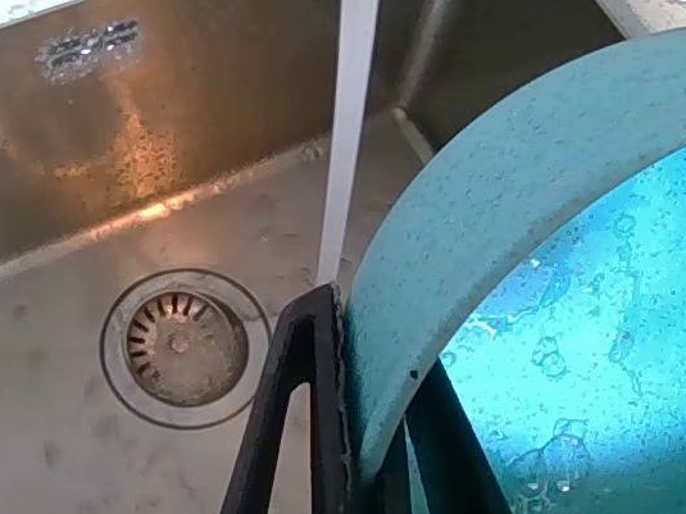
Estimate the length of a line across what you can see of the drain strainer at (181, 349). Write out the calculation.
Actual size ~ 11.1 cm
Opposite edges: (166, 424), (198, 271)
Apparent size = sqrt((198 - 166)**2 + (424 - 271)**2) = 156 px
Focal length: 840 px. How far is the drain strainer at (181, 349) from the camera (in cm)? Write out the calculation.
Distance = focal length * actual size / apparent size = 840 * 11.1 / 156 = 59.8 cm
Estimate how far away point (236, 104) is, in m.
0.540
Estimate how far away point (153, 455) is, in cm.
56.5
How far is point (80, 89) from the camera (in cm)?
46.1
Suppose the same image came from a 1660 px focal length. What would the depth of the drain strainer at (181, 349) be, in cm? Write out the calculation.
Distance = focal length * actual size / apparent size = 1660 * 11.1 / 156 = 118.1 cm
